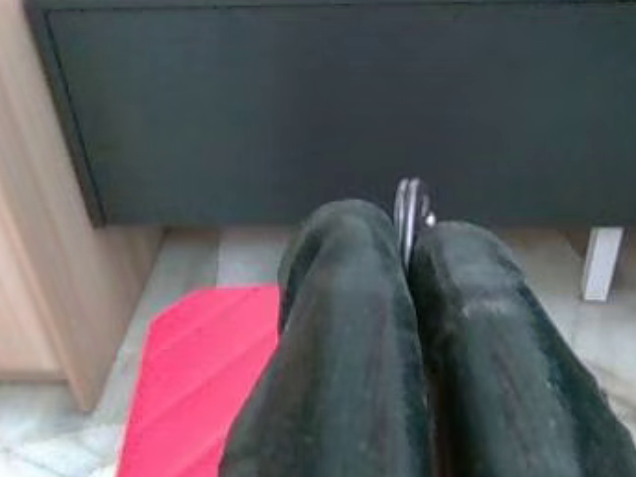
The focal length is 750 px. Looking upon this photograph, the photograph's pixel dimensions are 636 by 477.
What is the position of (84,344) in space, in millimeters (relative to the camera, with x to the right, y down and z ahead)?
(-323, 144, 1039)

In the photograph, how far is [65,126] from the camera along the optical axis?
962mm

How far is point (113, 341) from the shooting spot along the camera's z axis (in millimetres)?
1136

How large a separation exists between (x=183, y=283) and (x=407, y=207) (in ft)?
3.992

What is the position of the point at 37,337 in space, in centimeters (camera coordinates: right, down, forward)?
(-36.5, 12.7, 98.3)

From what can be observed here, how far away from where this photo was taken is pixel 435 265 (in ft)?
0.264

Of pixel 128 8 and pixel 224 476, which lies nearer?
pixel 224 476

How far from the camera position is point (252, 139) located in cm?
95.3

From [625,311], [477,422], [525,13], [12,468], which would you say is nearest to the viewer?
[477,422]

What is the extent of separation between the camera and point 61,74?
91.6 cm

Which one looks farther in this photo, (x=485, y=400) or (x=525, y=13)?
(x=525, y=13)

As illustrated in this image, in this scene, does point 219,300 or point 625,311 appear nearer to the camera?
point 219,300

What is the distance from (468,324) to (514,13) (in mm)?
836

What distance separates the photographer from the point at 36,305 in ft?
3.100

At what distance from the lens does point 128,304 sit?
1.190 m

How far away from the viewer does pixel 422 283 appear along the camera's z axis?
0.263 ft

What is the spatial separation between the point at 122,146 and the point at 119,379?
1.183 feet

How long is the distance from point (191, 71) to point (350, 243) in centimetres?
86.1

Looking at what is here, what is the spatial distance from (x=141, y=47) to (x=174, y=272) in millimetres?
514

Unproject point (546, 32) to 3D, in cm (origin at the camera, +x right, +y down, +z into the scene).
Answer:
(26.2, -23.9, 84.2)

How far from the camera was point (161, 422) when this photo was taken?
525 mm

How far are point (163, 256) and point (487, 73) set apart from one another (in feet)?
2.332

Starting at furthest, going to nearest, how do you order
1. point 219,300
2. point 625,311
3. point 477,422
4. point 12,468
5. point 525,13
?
point 625,311, point 12,468, point 525,13, point 219,300, point 477,422
